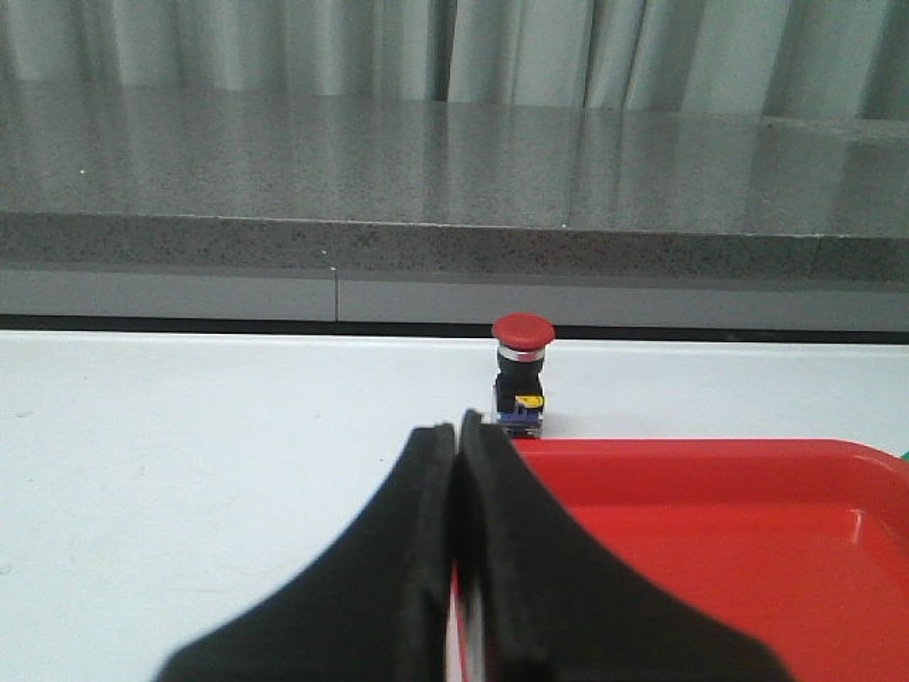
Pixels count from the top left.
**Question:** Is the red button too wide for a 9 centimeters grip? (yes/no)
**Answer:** No

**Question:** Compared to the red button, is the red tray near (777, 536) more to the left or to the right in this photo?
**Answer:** Right

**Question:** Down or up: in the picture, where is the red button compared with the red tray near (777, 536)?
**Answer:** Up

